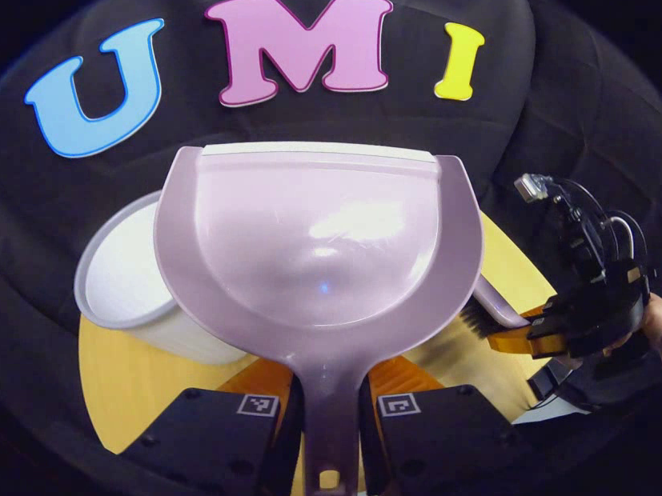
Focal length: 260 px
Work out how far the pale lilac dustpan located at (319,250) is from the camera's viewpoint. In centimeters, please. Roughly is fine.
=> 16 cm
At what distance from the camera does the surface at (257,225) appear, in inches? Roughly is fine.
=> 6 in
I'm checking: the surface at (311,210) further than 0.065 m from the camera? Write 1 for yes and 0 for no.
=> 1
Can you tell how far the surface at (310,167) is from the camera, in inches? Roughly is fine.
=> 6 in
